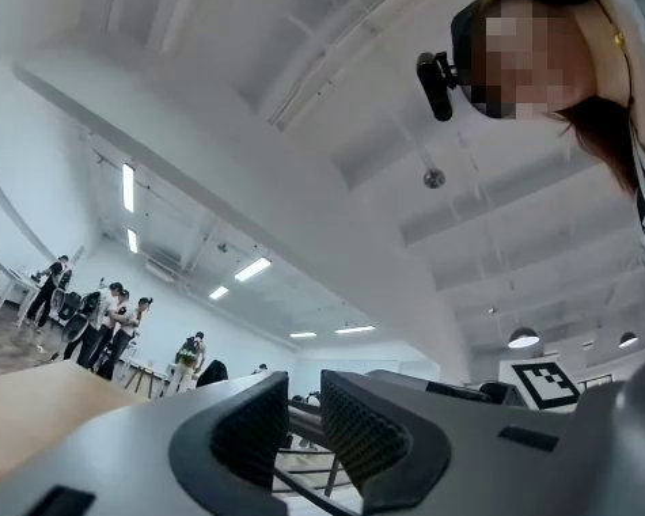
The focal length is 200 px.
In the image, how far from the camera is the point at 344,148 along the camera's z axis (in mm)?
2497

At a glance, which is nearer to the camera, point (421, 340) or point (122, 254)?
point (421, 340)

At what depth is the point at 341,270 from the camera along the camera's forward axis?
2.316 m

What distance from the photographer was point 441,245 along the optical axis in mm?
3568

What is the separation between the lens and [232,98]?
6.276 ft

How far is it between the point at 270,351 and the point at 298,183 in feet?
19.533

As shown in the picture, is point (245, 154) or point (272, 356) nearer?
point (245, 154)

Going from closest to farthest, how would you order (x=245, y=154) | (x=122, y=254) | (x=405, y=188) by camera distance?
(x=245, y=154) → (x=405, y=188) → (x=122, y=254)

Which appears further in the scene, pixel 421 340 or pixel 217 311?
pixel 217 311

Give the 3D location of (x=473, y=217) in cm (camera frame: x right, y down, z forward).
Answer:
(225.1, -62.2, 273.5)

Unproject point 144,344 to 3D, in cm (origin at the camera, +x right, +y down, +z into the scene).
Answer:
(-499.3, 238.3, 429.2)

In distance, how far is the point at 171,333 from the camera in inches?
193.33

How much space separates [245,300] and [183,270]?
7.306ft

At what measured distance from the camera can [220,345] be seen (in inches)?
224.38

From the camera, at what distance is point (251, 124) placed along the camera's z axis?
200.5 cm

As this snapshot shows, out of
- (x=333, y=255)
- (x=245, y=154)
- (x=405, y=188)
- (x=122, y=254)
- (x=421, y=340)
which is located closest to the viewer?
(x=245, y=154)

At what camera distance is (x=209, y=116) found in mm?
1667

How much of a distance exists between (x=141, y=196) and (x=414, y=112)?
5.261 meters

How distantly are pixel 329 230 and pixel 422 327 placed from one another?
103.32 inches

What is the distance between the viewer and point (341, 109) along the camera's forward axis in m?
2.098

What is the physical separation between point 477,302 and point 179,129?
632.2cm

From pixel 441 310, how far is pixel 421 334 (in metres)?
1.393

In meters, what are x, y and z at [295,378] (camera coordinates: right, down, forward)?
(-0.881, 4.099, 6.286)
